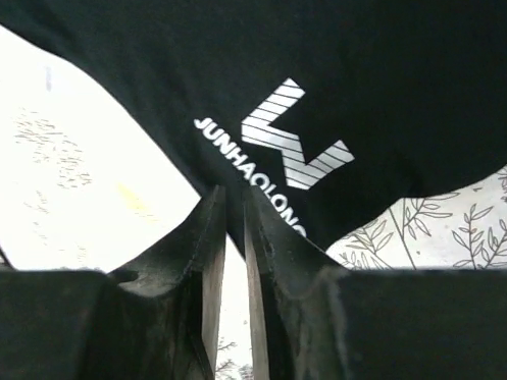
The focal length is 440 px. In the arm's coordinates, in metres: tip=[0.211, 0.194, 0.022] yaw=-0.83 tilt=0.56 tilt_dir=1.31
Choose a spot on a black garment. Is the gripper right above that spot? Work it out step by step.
Black garment: pixel (387, 2)
Spot straight below the gripper: (247, 175)
Offset right in the image: about 0.041 m
Offset up in the image: about 0.063 m
Image right, in the arm's axes = (cos(yaw), sin(yaw)) = (cos(-0.83), sin(-0.83)) = (0.675, -0.738)
Image up, in the arm's axes = (-sin(yaw), cos(yaw)) = (0.738, 0.675)
Move = offset right * image right + offset up * image up = 0.041 * (0.675, -0.738) + 0.063 * (0.738, 0.675) = (0.074, 0.012) m
New position = tip + move = (0.211, 0.194) + (0.074, 0.012) = (0.285, 0.206) m
Length of the move = sqrt(0.074^2 + 0.012^2) = 0.075 m
Lined up (within 0.02 m)? 0.075 >= 0.02, so no
